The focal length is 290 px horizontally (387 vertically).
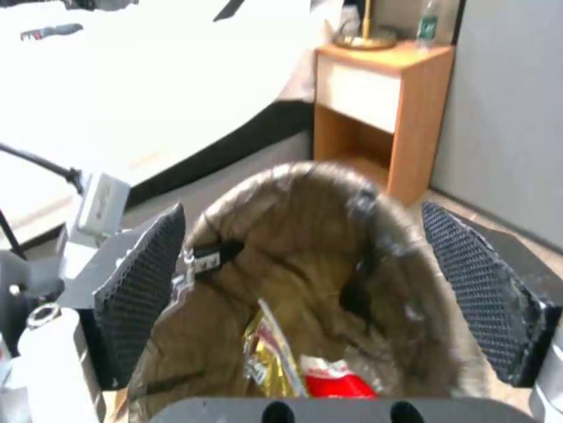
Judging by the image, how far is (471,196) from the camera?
1056 mm

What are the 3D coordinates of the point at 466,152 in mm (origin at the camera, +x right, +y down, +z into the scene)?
(669, -158, 1031)

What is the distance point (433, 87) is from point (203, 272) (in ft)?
3.149

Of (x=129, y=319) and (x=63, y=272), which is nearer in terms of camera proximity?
(x=129, y=319)

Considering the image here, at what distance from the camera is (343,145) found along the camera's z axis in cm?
129.6

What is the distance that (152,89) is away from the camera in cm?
74.4

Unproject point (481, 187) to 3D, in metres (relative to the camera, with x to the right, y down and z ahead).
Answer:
(0.717, -0.061, 1.023)

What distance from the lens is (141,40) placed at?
0.751 meters

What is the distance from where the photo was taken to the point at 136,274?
8.4 centimetres

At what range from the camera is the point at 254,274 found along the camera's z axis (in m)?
0.310

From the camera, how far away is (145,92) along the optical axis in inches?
28.99

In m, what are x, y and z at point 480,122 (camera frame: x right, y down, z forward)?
(0.675, -0.225, 0.968)

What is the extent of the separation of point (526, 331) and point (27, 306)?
0.229 m

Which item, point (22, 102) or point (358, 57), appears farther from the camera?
point (358, 57)

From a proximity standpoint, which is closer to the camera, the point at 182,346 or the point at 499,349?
the point at 499,349

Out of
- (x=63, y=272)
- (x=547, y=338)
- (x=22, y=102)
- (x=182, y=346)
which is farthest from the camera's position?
(x=22, y=102)

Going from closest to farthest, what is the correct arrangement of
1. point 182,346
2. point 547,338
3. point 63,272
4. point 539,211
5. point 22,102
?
point 547,338 < point 63,272 < point 182,346 < point 22,102 < point 539,211

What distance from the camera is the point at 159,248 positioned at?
3.86 inches

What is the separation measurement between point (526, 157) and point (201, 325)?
3.500 ft

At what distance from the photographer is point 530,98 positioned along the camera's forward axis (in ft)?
2.772

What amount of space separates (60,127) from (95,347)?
2.528 feet

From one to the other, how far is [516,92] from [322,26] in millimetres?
647

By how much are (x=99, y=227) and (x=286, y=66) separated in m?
0.824
